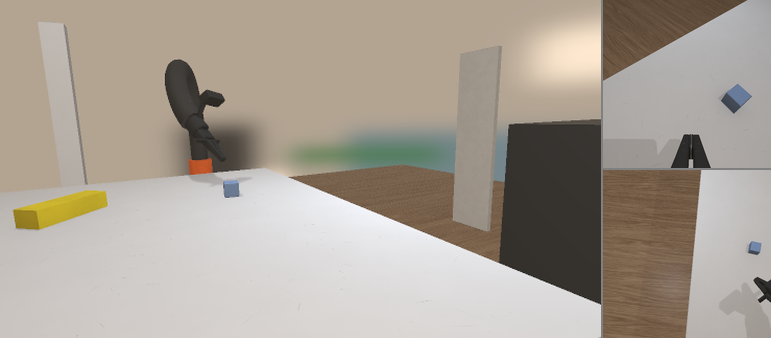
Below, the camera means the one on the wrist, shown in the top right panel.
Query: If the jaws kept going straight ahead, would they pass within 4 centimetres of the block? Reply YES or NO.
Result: NO
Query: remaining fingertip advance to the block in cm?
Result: About 8.5 centimetres.
